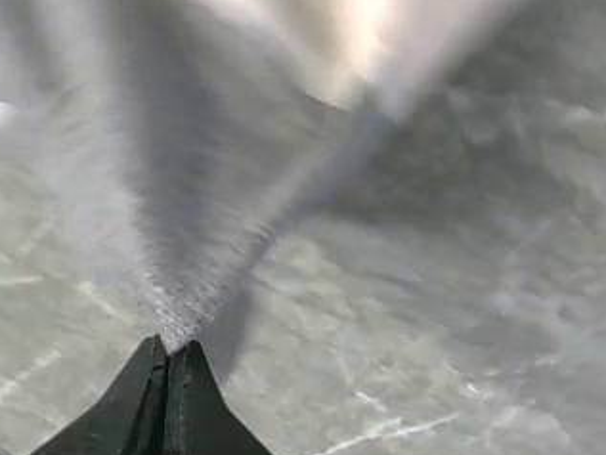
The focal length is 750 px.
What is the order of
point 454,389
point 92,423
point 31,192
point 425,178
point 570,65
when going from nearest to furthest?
point 92,423, point 570,65, point 425,178, point 454,389, point 31,192

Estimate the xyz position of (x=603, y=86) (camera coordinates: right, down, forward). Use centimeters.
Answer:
(9.0, -4.2, 24.3)

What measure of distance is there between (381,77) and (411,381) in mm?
117

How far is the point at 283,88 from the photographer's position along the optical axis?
261 mm

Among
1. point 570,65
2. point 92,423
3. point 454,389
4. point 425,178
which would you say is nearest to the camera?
point 92,423

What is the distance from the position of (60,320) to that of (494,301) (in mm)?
201

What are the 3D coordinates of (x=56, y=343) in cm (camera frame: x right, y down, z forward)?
(-12.2, 5.7, 35.9)

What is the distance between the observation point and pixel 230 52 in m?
0.261

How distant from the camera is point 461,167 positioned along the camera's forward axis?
265 mm

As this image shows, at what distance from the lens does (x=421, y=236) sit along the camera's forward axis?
0.909 ft

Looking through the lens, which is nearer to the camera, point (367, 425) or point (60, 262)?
point (367, 425)

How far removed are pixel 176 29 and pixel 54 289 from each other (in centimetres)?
15.1

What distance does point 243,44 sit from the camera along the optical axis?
10.26 inches

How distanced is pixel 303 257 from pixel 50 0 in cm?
13.9

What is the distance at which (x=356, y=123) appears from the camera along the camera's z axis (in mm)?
264

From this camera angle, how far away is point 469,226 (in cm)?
27.0

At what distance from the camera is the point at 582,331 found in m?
0.268

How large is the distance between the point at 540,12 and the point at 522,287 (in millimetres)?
90

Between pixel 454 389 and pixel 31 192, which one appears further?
pixel 31 192

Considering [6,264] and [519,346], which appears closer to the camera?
[519,346]

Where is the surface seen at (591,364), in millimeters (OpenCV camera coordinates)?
(97, 47, 269)

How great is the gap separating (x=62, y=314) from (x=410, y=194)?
18.0 cm

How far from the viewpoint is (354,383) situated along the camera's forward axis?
30.5cm
